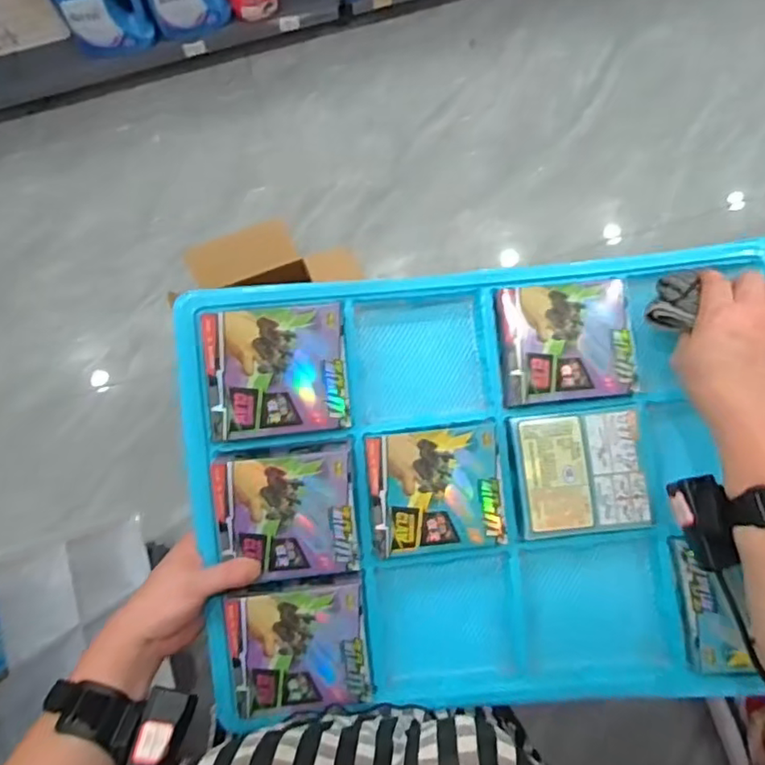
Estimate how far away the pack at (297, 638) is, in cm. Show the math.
Opposite edges: (229, 654), (365, 636)
Actual span ~ 11.5 cm
Span in pixels = sqrt((365 - 229)**2 + (654 - 636)**2) = 137 px
Focal length ~ 580 px
Distance = focal length * actual span / span in pixels = 580 * 11.5 / 137 = 48.7 cm
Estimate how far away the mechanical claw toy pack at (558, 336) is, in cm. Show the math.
Opposite edges: (500, 351), (632, 338)
Actual span ~ 11.8 cm
Span in pixels = sqrt((632 - 500)**2 + (351 - 338)**2) = 133 px
Distance = focal length * actual span / span in pixels = 580 * 11.8 / 133 = 51.5 cm
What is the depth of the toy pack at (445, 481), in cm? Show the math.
Opposite edges: (369, 496), (501, 480)
Actual span ~ 11.3 cm
Span in pixels = sqrt((501 - 369)**2 + (496 - 480)**2) = 133 px
Distance = focal length * actual span / span in pixels = 580 * 11.3 / 133 = 49.3 cm
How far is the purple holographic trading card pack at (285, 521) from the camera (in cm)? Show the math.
Opposite edges: (216, 521), (353, 504)
Actual span ~ 11.6 cm
Span in pixels = sqrt((353 - 216)**2 + (521 - 504)**2) = 138 px
Distance = focal length * actual span / span in pixels = 580 * 11.6 / 138 = 48.8 cm
